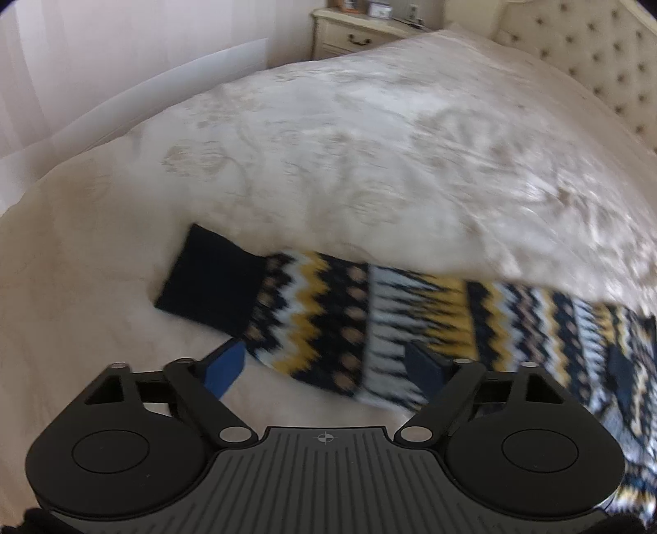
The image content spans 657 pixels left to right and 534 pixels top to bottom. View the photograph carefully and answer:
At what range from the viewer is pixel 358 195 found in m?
0.246

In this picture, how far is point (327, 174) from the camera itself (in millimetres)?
250

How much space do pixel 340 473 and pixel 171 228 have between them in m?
0.193

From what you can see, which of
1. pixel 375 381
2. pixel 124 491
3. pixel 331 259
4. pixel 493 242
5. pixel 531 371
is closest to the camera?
pixel 124 491

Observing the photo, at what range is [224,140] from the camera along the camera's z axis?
0.241 m

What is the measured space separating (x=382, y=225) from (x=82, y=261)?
227 millimetres

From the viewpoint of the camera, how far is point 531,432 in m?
0.052

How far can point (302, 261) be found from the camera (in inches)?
8.10

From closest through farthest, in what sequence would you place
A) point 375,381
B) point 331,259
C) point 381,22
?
point 375,381 < point 331,259 < point 381,22

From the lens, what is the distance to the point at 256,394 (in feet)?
0.515

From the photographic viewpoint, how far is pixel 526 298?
21.9 centimetres

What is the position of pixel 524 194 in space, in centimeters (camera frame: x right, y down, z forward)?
(24.3, -9.6, 30.7)

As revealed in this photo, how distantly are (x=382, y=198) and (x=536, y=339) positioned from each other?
178 mm

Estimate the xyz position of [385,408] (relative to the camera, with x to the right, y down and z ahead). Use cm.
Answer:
(3.6, 8.1, 16.9)

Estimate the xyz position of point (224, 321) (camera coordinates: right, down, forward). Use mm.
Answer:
(-60, 29, 172)

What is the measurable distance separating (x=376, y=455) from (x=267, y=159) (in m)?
0.239

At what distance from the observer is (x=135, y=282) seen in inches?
6.55

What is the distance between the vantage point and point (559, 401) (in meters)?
0.063

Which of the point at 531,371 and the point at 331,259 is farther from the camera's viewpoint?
the point at 331,259

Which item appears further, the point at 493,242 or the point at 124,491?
the point at 493,242

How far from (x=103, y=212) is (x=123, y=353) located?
10.9cm

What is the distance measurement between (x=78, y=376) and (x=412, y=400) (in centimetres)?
20.6

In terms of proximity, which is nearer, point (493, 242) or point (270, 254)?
point (270, 254)
